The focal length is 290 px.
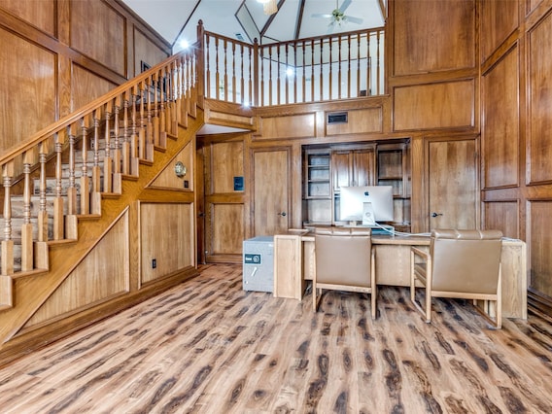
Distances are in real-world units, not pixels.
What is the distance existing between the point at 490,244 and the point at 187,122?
3.80 metres

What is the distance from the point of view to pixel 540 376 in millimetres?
1797

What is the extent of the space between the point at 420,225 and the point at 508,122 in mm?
1767

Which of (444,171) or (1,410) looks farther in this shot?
(444,171)

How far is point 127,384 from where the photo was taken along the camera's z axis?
177cm

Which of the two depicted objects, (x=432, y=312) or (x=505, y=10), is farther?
(x=505, y=10)

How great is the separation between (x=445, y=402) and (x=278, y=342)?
116 centimetres

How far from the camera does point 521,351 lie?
83.0 inches

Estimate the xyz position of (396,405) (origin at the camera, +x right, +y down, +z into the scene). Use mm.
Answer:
(654, 1075, 1553)

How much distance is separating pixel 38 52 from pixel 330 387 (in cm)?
432

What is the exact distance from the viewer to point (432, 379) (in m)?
1.78

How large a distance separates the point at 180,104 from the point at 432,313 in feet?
12.9

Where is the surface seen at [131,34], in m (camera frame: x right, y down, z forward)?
(-2.30, -2.74, 4.61)

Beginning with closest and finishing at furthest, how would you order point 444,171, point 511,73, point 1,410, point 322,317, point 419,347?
point 1,410 → point 419,347 → point 322,317 → point 511,73 → point 444,171

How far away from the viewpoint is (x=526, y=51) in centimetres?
308

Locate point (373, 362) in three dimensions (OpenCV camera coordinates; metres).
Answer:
(0.67, 1.07, 1.97)

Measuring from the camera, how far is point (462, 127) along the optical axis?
4309 millimetres

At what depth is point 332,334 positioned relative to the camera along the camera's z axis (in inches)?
95.2

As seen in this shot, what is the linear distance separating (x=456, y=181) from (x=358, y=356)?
350 centimetres

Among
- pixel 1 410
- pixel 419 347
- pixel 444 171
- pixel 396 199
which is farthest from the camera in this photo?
pixel 396 199

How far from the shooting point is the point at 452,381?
5.76 feet

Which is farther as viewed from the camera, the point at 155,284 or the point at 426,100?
the point at 426,100

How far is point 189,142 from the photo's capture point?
4216 mm
